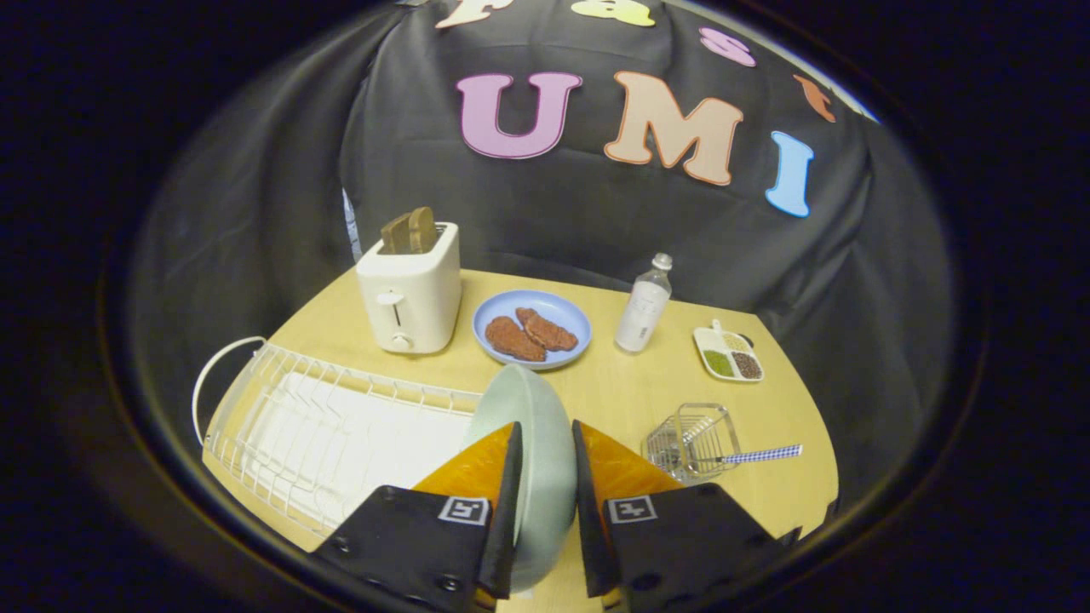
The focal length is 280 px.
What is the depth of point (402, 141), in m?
0.528
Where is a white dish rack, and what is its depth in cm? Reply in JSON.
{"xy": [350, 431], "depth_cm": 25.4}
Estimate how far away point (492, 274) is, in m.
0.672
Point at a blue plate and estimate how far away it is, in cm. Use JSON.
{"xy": [547, 303], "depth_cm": 55.8}
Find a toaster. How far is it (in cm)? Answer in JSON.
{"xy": [410, 282], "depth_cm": 32.9}
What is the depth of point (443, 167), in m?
0.603
